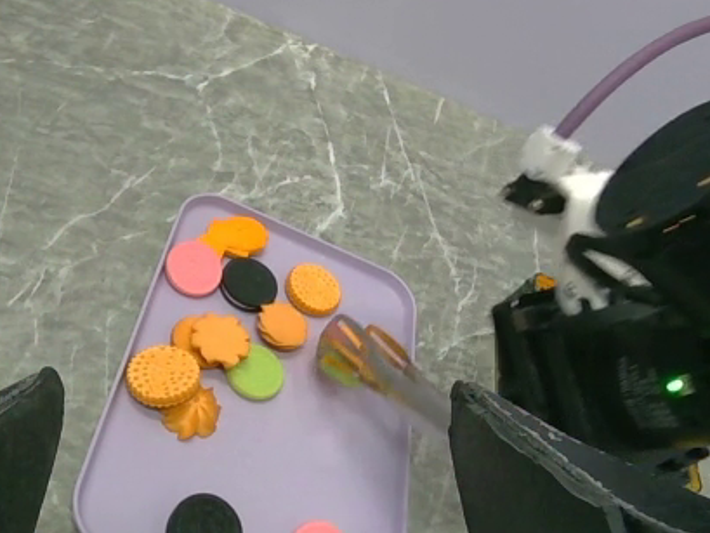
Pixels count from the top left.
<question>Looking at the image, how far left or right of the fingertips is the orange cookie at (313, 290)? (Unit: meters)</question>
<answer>0.029 meters to the right.</answer>
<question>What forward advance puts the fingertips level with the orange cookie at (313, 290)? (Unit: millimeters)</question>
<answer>285 millimeters.</answer>
